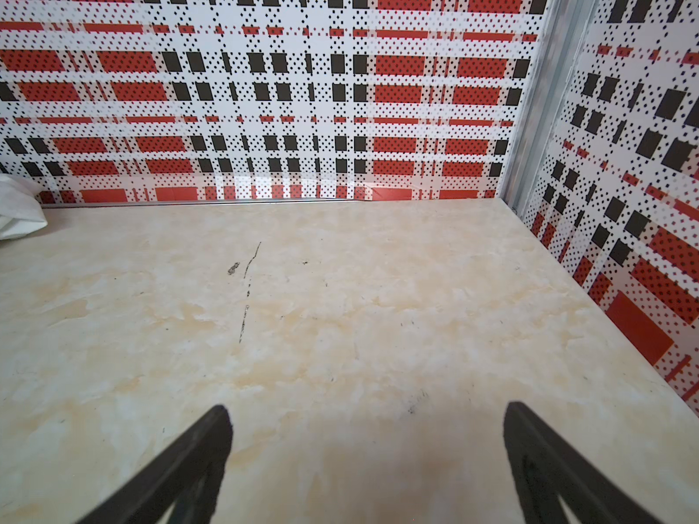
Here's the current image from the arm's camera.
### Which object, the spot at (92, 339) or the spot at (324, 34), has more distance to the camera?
The spot at (324, 34).

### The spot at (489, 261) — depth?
33.3 centimeters.

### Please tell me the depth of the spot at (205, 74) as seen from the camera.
41.0 centimeters.

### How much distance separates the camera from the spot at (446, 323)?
26.7 centimeters.

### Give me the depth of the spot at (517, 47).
37.4 centimeters.

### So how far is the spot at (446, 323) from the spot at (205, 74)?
43.4 centimeters.

